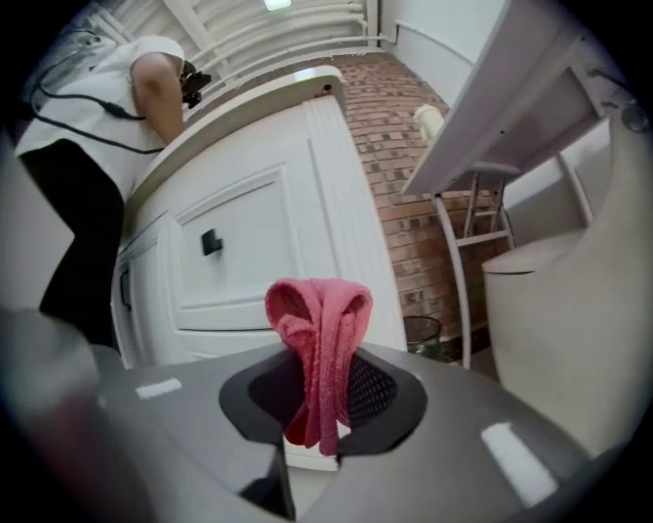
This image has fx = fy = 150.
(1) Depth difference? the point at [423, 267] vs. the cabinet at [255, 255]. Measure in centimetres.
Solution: 41.8 cm
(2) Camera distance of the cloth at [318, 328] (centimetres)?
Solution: 8.3 cm
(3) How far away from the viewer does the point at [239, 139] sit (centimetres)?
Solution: 19.1 cm
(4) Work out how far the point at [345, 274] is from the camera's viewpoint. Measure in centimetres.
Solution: 14.9 cm
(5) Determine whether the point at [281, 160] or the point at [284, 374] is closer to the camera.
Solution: The point at [284, 374]
